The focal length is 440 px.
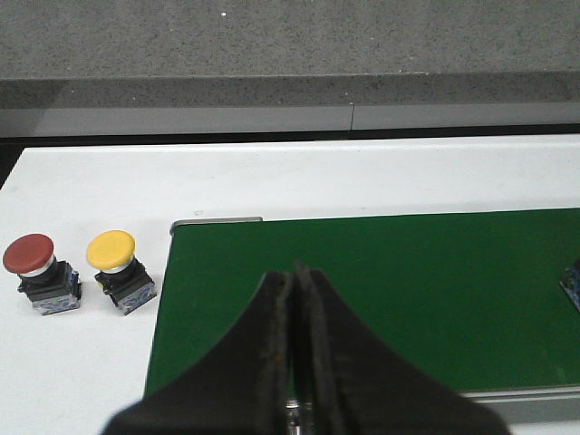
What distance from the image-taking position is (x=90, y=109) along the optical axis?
1.729 ft

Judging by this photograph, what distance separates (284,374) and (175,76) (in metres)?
0.467

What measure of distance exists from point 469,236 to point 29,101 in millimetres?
495

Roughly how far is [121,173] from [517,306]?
43.0 cm

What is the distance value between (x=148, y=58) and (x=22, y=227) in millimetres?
231

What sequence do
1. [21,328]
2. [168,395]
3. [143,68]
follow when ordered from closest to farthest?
[168,395] → [21,328] → [143,68]

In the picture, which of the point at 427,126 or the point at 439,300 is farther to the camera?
the point at 427,126

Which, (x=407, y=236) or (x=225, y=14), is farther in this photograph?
(x=225, y=14)

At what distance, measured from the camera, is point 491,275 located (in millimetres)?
344

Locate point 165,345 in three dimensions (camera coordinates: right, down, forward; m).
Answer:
(-0.087, 0.103, 0.311)

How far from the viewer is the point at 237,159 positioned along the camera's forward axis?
0.543 metres

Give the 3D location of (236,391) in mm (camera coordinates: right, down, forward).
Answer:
(-7, 25, 58)

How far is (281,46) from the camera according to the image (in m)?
0.535

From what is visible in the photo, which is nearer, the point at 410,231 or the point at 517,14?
the point at 410,231

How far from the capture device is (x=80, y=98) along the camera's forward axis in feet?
1.684

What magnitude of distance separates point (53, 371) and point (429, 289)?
0.309 m

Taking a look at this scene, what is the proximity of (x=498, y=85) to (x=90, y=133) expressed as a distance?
0.491 m

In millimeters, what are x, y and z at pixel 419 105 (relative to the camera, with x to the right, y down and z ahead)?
(154, -110, 535)

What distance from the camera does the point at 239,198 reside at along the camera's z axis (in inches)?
19.61

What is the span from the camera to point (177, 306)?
1.087ft

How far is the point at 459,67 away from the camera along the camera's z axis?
497 millimetres

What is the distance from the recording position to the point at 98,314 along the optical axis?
0.403m

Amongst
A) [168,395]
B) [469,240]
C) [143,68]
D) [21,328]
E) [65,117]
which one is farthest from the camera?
[65,117]
